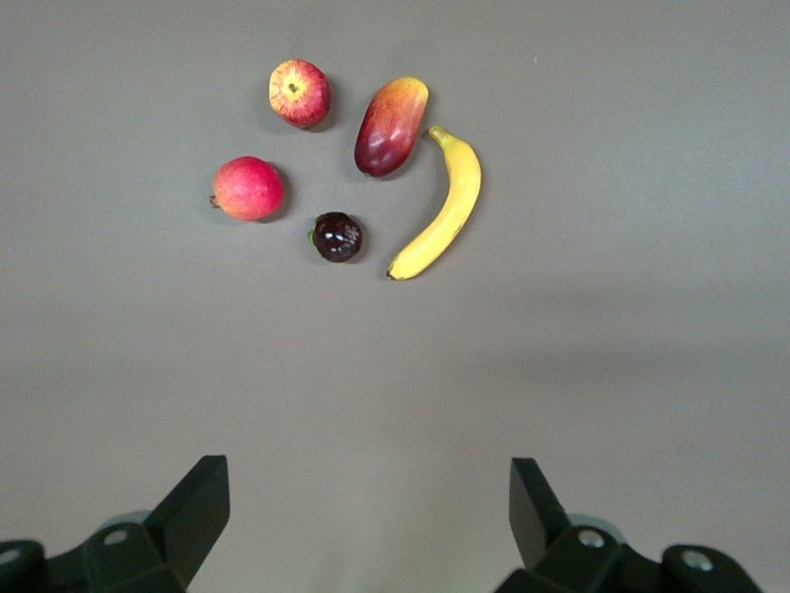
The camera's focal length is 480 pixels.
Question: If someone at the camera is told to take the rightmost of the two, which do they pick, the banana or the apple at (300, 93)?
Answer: The banana

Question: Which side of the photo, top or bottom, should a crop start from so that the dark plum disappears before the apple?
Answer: Bottom

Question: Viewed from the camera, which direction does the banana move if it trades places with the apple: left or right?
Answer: Left

